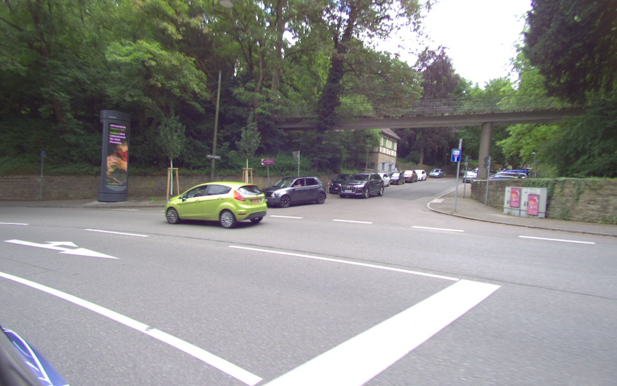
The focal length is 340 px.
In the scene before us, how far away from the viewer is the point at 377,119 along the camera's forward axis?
83.5 ft

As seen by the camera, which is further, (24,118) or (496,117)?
(496,117)

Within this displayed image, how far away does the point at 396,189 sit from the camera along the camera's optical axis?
110 ft

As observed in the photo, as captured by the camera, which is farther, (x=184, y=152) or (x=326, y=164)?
(x=326, y=164)

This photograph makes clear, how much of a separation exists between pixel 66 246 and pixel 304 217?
25.6ft

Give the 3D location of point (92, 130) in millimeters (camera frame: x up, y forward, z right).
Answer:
(4358, 24004, -15621)

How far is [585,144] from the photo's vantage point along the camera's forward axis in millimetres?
18329

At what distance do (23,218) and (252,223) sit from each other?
11.0m

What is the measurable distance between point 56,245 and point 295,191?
414 inches

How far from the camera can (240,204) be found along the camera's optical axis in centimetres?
1027

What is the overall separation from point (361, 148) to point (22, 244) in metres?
33.9

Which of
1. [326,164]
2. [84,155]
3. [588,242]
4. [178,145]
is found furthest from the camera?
[326,164]

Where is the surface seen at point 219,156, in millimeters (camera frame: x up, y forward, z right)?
(2610, 24497, -6540)

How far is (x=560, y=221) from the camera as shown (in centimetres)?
1278

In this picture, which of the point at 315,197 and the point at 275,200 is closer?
the point at 275,200

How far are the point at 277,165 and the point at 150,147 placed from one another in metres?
9.07

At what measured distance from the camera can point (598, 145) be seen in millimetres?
17550

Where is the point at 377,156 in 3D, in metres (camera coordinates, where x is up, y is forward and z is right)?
(4.62, 43.55, 8.95)

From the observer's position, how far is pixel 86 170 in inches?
833

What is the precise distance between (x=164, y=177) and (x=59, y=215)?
8332mm

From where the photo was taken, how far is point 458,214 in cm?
1546

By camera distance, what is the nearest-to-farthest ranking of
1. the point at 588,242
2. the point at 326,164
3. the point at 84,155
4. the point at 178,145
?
the point at 588,242 < the point at 178,145 < the point at 84,155 < the point at 326,164

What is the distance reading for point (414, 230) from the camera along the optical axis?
996 cm
